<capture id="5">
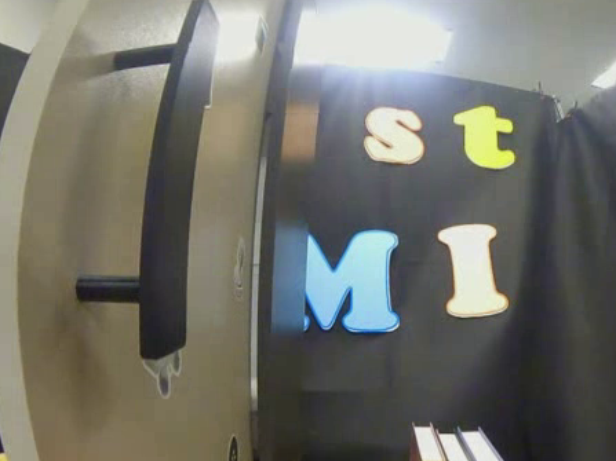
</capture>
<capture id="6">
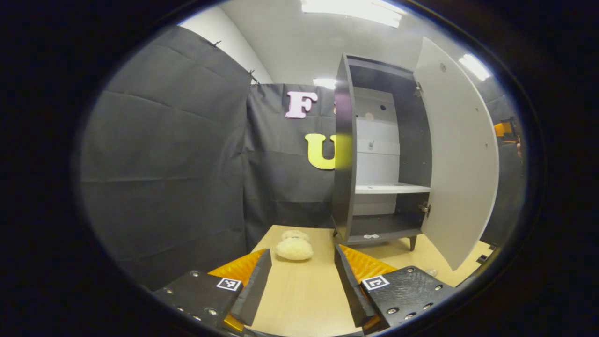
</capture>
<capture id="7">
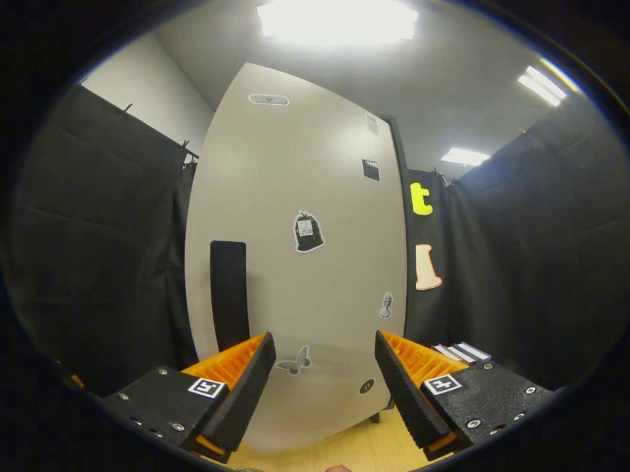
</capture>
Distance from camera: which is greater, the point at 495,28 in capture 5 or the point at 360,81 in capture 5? The point at 495,28 in capture 5.
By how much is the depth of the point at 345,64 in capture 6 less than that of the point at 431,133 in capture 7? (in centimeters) 67.4 cm.
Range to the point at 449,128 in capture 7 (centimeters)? 104.4 cm.
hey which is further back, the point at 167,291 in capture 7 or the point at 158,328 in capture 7 The point at 167,291 in capture 7.
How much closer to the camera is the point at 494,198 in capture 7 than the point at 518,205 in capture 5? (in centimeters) 13.4 cm.
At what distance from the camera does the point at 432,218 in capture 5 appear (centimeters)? 42.5 cm.
